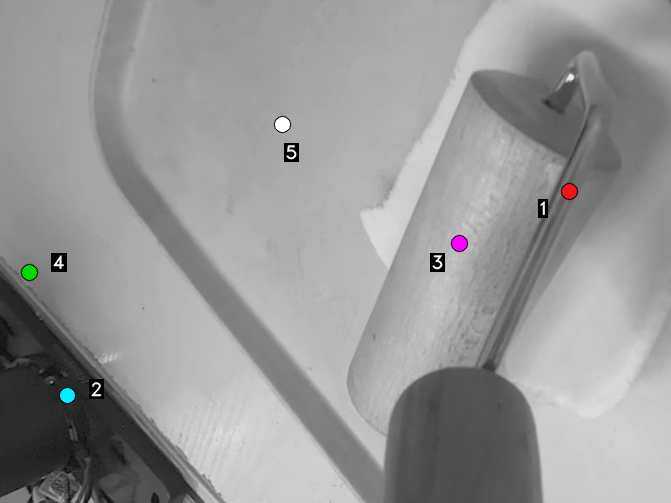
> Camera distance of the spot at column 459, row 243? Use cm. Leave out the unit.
13.1
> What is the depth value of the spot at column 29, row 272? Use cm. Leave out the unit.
36.7
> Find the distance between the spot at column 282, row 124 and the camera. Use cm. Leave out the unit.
21.7
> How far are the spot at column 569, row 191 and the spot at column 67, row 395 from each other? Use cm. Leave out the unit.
33.5
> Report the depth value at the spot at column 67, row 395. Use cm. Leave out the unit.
35.9
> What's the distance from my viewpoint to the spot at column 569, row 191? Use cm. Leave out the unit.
11.0
